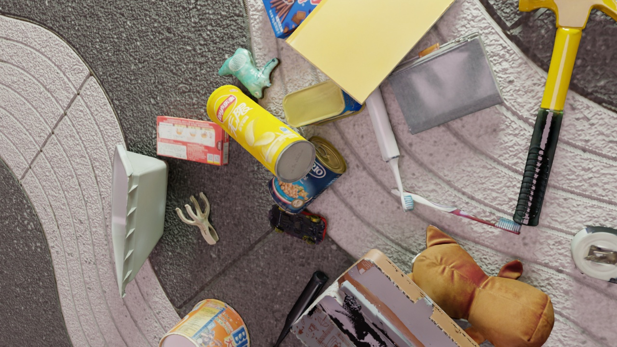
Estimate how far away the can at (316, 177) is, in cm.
70.2
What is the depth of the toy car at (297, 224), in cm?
74.9
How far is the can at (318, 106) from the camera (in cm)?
66.2
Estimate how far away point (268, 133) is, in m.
0.648
